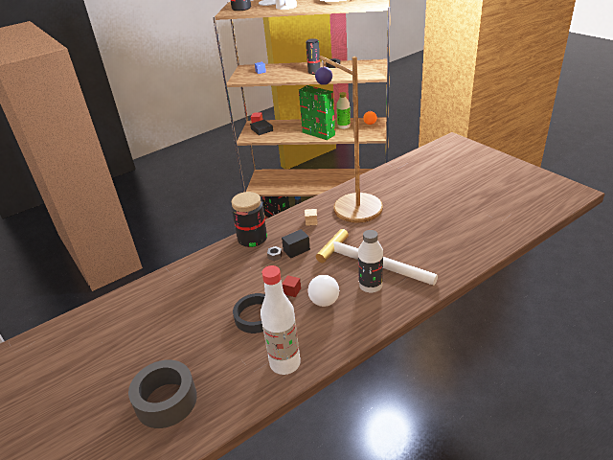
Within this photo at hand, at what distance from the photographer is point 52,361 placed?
106.0 centimetres

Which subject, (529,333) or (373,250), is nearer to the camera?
(373,250)

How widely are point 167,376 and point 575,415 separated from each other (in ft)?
4.706

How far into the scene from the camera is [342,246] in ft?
4.101

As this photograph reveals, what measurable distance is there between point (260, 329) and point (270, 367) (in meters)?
0.096

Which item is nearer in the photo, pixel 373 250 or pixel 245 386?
pixel 245 386

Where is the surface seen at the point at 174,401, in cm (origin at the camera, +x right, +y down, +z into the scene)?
(-22.7, 29.5, 90.3)

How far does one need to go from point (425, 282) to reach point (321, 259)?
0.806 feet

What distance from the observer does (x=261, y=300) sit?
44.91 inches

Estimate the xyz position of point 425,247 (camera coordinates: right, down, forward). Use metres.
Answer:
(0.285, 0.043, 1.262)

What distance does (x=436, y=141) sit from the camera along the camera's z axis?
5.541ft

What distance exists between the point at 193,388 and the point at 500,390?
1.300 meters

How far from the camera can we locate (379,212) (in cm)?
137.6

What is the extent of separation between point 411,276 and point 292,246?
286mm

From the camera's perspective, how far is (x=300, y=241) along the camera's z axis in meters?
1.257

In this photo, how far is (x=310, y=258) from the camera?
1.263m

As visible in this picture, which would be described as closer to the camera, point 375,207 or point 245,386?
point 245,386

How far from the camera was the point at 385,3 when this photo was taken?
6.497ft

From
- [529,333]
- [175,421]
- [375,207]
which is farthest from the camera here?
[529,333]

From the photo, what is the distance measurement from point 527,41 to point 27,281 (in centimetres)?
259.6

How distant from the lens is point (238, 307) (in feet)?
3.650

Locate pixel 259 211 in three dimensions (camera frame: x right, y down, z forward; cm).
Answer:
(-11.4, -4.5, 126.4)

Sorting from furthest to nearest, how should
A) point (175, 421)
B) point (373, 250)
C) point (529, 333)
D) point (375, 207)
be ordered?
point (529, 333) > point (375, 207) > point (373, 250) > point (175, 421)
